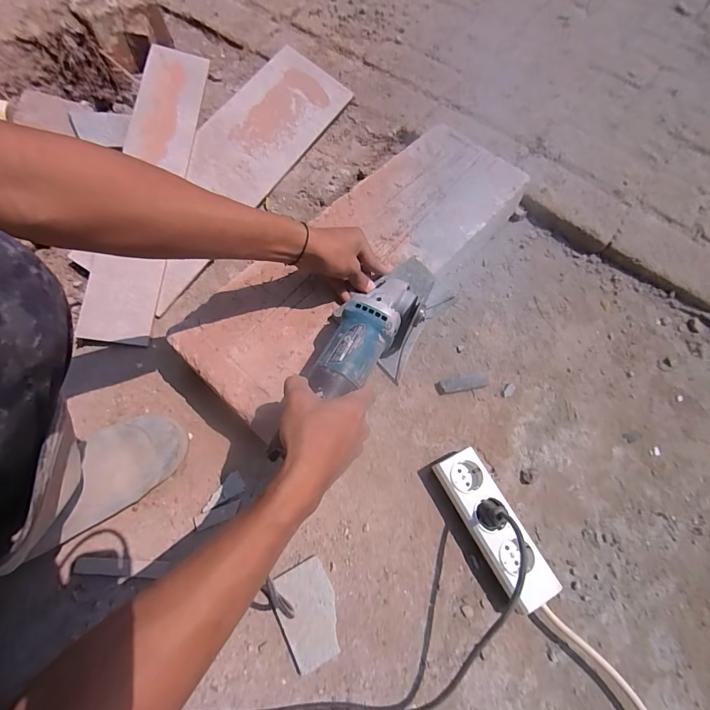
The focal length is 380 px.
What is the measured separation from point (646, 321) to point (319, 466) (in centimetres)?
65.4

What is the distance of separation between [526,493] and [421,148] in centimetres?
57.7

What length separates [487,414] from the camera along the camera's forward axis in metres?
0.576

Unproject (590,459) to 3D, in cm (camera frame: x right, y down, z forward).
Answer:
(34.2, 15.1, 55.2)

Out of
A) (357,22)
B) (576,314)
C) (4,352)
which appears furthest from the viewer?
(357,22)

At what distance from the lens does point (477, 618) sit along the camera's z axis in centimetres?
46.2

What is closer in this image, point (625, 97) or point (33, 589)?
point (33, 589)

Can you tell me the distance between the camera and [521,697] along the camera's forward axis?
16.96 inches

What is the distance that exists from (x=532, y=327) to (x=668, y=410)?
235mm

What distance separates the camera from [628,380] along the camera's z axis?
1.999 feet

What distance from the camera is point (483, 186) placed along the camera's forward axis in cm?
62.5

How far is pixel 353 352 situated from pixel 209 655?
268 millimetres

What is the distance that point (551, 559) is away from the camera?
49.3 cm

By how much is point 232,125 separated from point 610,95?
80.0 cm

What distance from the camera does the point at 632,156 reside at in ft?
2.473

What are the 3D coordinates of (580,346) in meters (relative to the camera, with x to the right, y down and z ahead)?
(0.374, -0.014, 0.629)

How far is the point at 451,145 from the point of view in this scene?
663 mm

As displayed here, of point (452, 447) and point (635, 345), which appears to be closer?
point (452, 447)

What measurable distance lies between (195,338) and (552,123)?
0.816 metres

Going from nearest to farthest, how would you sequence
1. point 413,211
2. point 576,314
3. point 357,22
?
1. point 413,211
2. point 576,314
3. point 357,22

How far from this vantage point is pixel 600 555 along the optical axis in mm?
499

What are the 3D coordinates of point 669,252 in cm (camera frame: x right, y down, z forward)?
(55.8, -18.2, 67.4)
